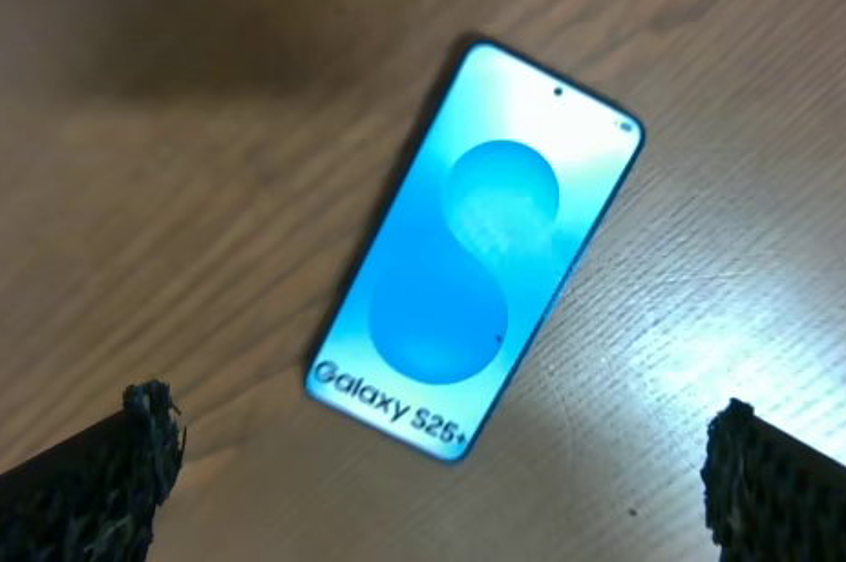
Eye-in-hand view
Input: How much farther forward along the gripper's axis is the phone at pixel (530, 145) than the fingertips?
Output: Roughly 13.8 centimeters.
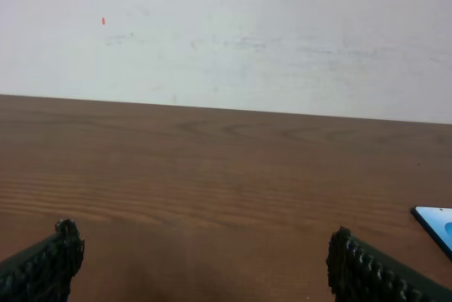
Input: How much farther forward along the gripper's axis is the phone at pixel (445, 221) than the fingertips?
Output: Roughly 19.9 centimeters.
